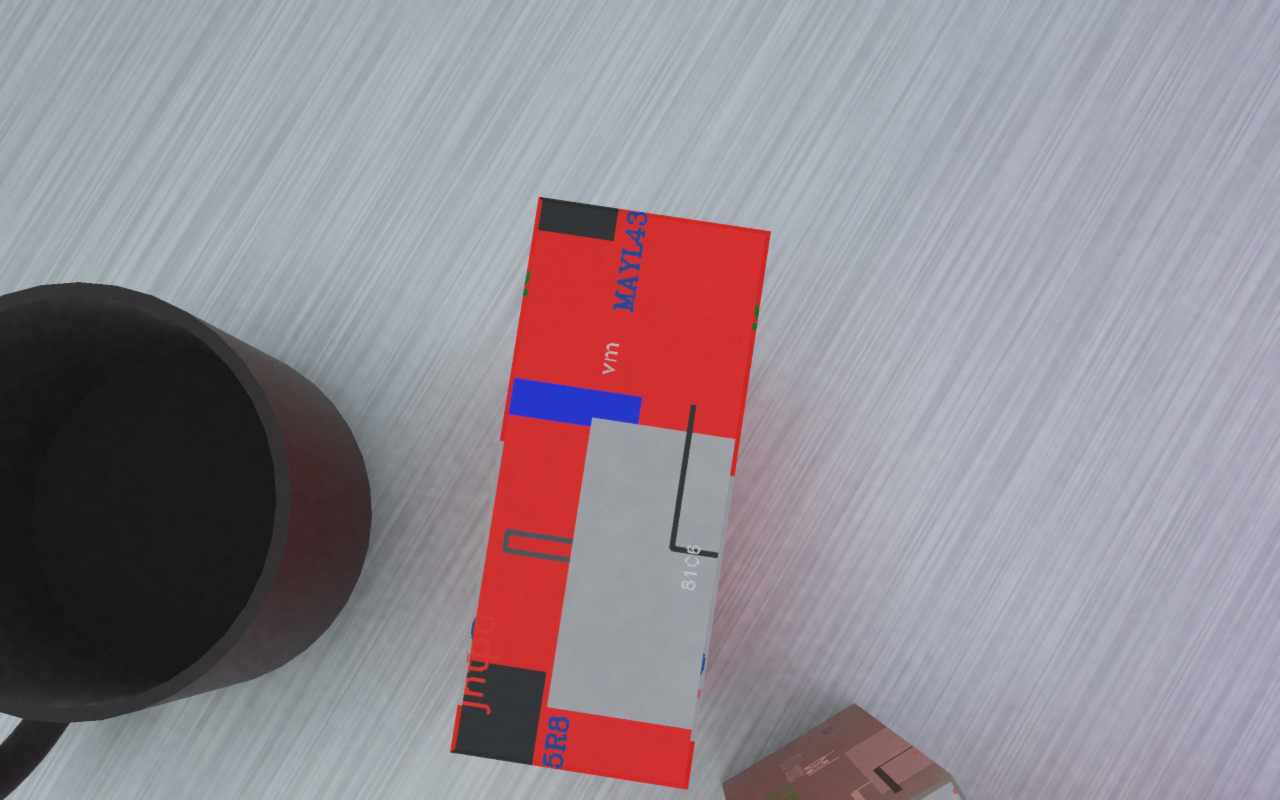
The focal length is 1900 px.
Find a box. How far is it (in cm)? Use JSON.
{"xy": [611, 493], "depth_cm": 30.7}
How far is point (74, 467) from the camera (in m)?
0.48
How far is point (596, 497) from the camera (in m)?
0.31
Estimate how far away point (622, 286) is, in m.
0.31
